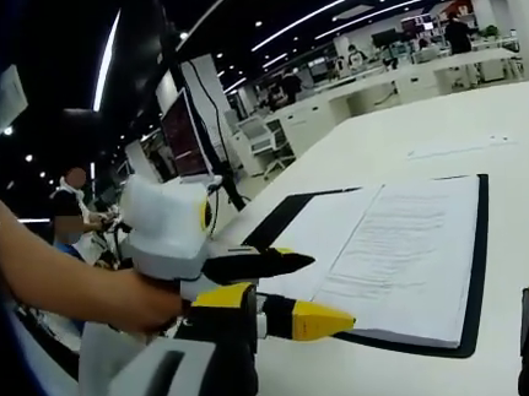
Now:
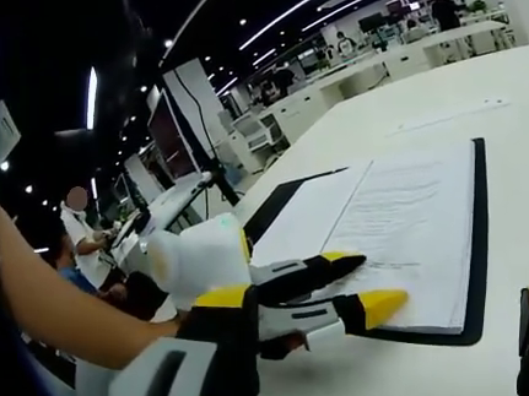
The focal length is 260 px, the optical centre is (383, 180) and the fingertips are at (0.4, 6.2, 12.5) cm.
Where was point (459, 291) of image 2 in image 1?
[458, 309]
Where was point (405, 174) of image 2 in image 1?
[414, 202]
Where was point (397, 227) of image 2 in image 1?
[404, 250]
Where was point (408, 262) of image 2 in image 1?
[412, 283]
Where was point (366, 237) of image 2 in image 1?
[375, 256]
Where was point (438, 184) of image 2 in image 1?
[444, 215]
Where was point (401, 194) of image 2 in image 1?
[409, 221]
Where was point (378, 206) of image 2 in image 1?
[387, 229]
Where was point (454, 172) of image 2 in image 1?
[459, 205]
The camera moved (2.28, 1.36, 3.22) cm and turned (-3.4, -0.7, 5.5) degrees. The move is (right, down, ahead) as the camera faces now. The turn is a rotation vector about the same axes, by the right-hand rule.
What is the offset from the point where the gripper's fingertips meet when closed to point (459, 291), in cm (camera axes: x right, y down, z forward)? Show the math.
Match in image 1: (458, 309)
Lens distortion: too large to triangulate
Estimated depth ≈ 19.4 cm
Right of the camera ≈ 6.3 cm
Down from the camera ≈ 9.1 cm
Offset = (right, down, depth) − fingertips = (6.3, 9.1, 19.4) − (0.4, 6.2, 12.5) = (5.9, 2.9, 6.9) cm
Between the fingers? no
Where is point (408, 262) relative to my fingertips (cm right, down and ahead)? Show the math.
Match in image 1: (412, 283)
Lens distortion: too large to triangulate
Estimated depth ≈ 24.3 cm
Right of the camera ≈ 2.4 cm
Down from the camera ≈ 8.0 cm
Offset = (right, down, depth) − fingertips = (2.4, 8.0, 24.3) − (0.4, 6.2, 12.5) = (2.0, 1.8, 11.8) cm
Between the fingers? no
